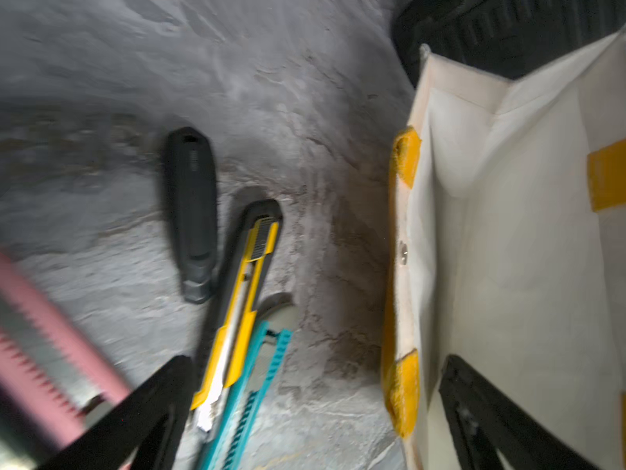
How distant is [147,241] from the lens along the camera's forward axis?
6.49 inches

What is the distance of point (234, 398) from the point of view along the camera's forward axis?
0.607ft

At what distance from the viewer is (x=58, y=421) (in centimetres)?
13.2

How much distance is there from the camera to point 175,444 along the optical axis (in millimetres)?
89

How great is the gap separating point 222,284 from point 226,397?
0.071m

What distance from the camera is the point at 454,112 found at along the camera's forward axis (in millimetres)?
211

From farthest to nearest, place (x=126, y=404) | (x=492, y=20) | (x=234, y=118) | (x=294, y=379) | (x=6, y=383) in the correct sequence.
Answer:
1. (x=492, y=20)
2. (x=294, y=379)
3. (x=234, y=118)
4. (x=6, y=383)
5. (x=126, y=404)

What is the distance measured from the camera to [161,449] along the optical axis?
3.29 inches

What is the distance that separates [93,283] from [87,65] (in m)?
0.115

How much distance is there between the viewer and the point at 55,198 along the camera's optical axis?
139 millimetres

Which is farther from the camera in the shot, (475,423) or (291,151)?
(291,151)

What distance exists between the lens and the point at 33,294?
0.428 feet

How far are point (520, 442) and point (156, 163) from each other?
0.666 ft

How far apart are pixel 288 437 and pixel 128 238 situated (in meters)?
0.189

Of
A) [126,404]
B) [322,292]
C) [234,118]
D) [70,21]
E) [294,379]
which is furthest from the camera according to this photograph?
[322,292]

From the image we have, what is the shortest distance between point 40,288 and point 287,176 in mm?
168

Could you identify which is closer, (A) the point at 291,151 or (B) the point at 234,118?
(B) the point at 234,118

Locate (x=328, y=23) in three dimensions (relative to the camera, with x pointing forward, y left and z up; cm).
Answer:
(27.7, -1.7, 21.6)

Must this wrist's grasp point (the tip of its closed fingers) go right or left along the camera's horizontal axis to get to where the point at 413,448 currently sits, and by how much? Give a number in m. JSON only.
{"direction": "right", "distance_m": 0.053}

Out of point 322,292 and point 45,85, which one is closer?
point 45,85

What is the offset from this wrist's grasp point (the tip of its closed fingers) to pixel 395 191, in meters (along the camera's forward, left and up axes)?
(0.067, -0.050, 0.072)

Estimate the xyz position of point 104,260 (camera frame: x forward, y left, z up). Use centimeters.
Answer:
(15.1, 11.7, -1.3)

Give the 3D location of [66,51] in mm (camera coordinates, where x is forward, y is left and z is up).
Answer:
(142, 135, 94)

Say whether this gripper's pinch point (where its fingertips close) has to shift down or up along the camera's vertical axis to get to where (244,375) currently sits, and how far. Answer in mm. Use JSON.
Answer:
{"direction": "down", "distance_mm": 45}

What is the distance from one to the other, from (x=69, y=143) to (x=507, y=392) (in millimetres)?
311

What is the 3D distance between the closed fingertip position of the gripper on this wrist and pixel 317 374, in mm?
166

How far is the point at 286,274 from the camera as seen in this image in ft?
0.754
